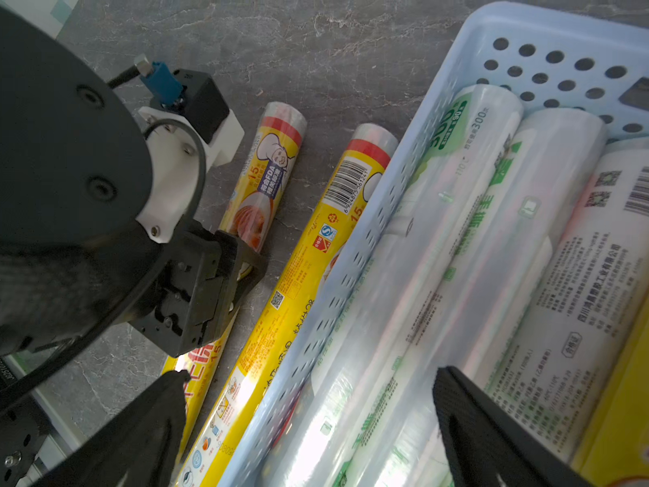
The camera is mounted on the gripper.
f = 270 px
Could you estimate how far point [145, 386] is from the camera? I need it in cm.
Estimated at 25 cm.
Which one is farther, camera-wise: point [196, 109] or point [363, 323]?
point [363, 323]
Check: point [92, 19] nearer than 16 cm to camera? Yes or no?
No
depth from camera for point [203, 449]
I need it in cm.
Looks like 19 cm.
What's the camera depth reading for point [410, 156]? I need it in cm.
It's 18 cm away.
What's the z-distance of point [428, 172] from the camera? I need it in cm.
Estimated at 20 cm.
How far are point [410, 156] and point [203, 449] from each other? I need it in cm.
roughly 24 cm
